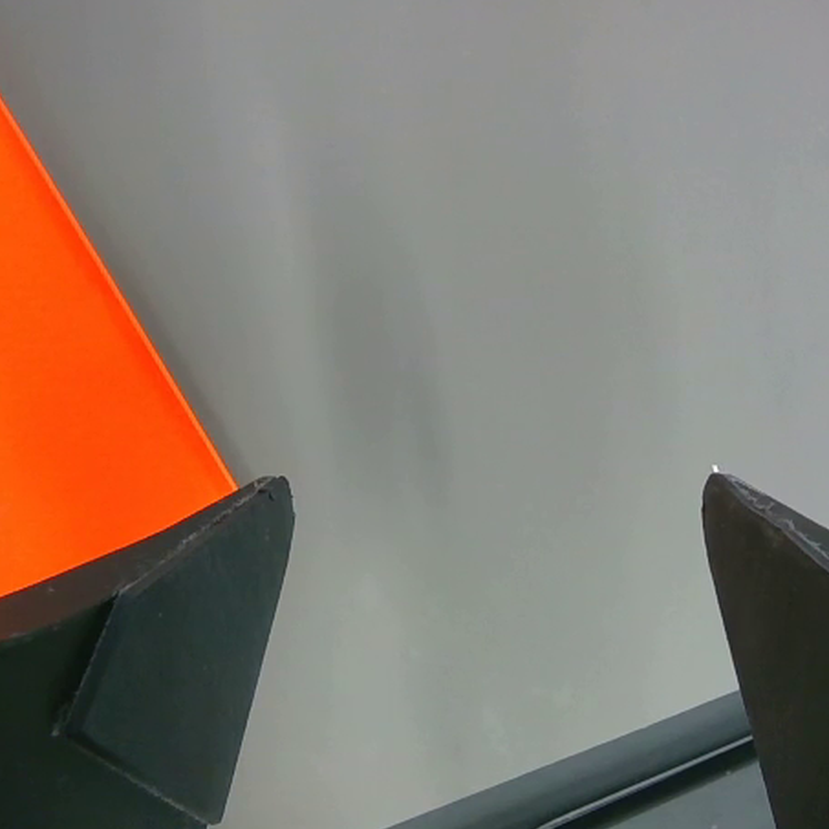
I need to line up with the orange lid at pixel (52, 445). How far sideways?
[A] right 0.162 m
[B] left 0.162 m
B
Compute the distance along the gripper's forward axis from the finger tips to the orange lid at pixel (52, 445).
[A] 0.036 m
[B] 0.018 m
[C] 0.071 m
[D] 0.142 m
C
